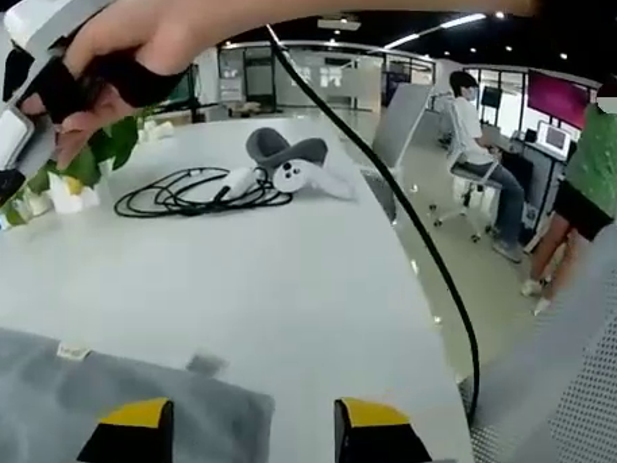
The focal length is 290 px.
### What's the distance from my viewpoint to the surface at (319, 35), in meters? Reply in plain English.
Its depth is about 5.136 m.

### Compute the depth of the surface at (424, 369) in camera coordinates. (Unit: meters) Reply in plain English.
0.194 m.

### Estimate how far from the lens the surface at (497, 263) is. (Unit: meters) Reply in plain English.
The camera is 1.958 m from the surface at (497, 263).

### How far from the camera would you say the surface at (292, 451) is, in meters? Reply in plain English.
About 0.134 m from the camera.

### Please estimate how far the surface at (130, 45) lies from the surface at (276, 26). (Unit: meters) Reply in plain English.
Estimated: 6.540 m.

